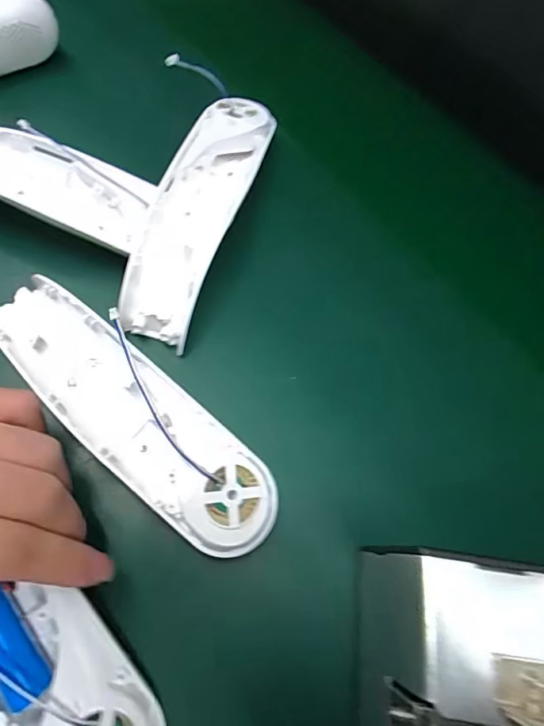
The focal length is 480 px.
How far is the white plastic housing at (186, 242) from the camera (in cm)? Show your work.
Opposite edges: (240, 97), (140, 336)
Real size ~ 16.8 cm
Apparent size = sqrt((240 - 140)**2 + (336 - 97)**2) = 259 px
Distance = focal length * real size / apparent size = 480 * 16.8 / 259 = 31.1 cm
